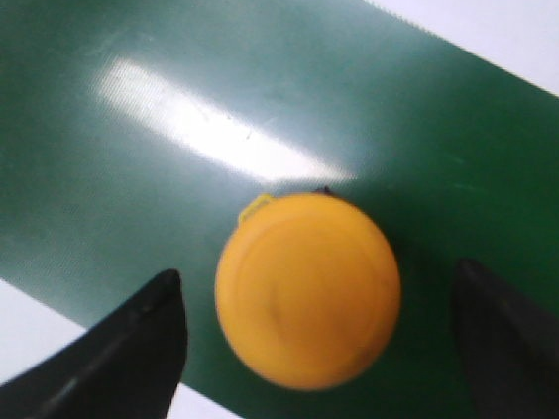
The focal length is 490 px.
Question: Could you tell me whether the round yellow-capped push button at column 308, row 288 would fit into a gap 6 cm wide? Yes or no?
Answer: Yes

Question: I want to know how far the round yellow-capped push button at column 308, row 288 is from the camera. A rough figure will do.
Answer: 11 cm

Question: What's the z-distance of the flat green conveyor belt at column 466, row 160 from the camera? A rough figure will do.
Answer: 17 cm

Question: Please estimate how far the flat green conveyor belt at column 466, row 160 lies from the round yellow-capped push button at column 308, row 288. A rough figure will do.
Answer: 9 cm

